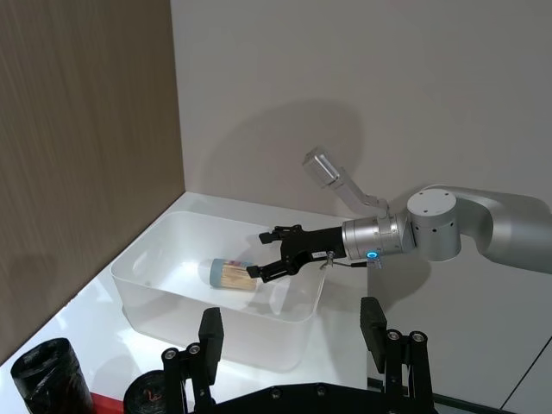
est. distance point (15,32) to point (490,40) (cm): 76
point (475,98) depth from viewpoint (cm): 68
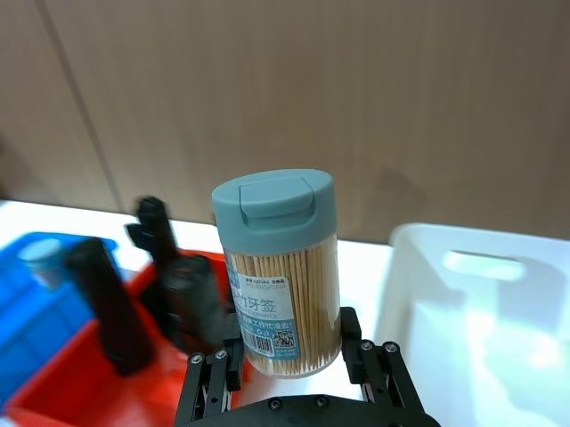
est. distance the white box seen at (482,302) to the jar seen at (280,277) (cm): 38
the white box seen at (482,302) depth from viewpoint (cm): 41
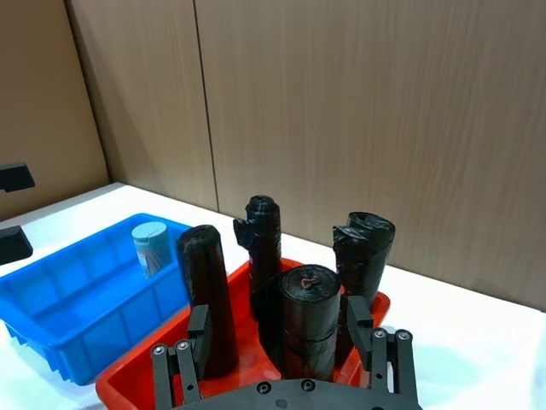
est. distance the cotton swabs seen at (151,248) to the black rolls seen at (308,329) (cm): 32
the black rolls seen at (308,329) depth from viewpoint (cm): 23
